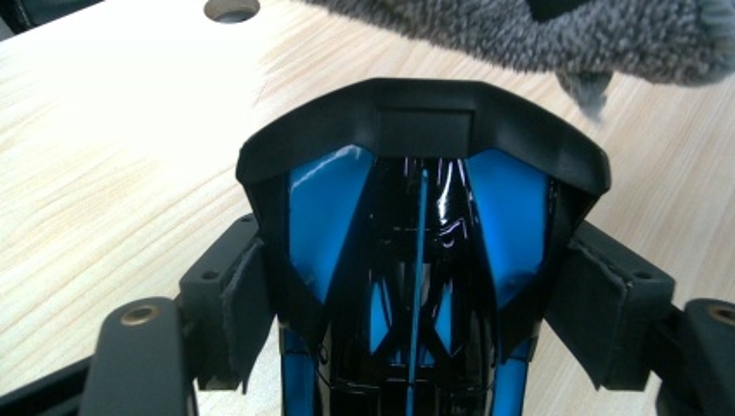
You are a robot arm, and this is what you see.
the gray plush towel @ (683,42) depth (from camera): 8 cm
